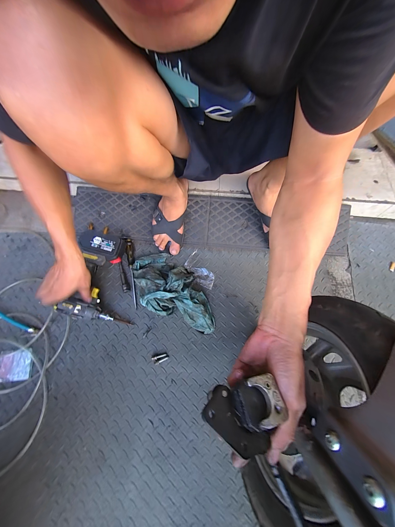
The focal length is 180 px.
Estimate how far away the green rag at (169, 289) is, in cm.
53.6
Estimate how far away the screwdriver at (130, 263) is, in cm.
60.7
